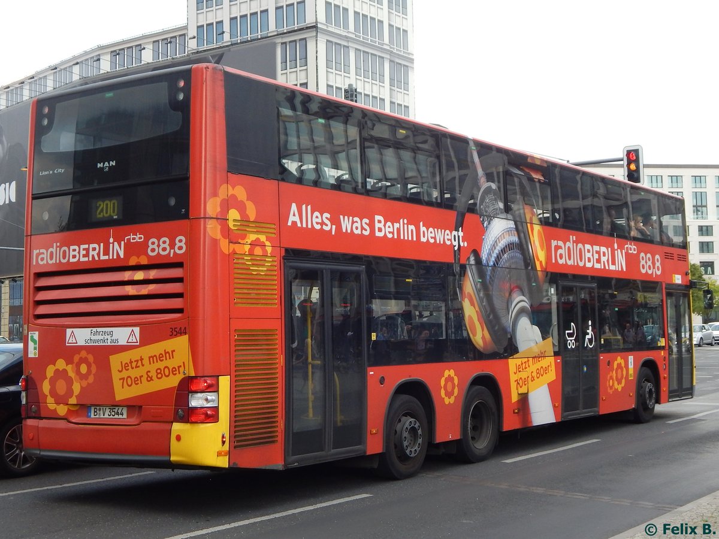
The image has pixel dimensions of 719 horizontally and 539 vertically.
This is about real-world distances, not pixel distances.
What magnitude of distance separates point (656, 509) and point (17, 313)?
5852cm

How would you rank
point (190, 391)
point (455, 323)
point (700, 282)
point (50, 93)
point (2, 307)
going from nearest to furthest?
point (190, 391), point (50, 93), point (455, 323), point (700, 282), point (2, 307)

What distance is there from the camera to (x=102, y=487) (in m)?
10.7

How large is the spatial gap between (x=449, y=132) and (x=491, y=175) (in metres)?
1.23

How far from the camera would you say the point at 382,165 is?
10.9 meters

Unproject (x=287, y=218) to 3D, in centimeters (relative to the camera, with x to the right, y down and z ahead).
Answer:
(-75, -54, 941)

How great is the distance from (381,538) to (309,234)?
3.35 metres

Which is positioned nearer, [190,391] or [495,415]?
[190,391]

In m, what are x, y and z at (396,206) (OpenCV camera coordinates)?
(0.46, -0.78, 11.09)

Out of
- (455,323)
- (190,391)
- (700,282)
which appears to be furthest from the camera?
(700,282)

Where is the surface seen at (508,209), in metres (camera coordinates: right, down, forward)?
(2.25, -0.91, 13.50)

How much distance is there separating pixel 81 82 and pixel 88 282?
39762mm

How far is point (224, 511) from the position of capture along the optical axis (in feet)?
29.9

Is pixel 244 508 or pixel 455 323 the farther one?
pixel 455 323

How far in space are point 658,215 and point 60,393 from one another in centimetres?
1324

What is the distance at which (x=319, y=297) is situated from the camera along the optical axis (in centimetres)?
970

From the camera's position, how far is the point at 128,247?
352 inches

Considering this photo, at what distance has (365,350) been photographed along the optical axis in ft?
33.7

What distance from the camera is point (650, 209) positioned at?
59.3ft

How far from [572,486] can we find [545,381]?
3606mm

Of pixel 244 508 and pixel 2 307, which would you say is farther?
pixel 2 307

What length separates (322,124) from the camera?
10.1 m

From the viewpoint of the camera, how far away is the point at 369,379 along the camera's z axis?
10.3m
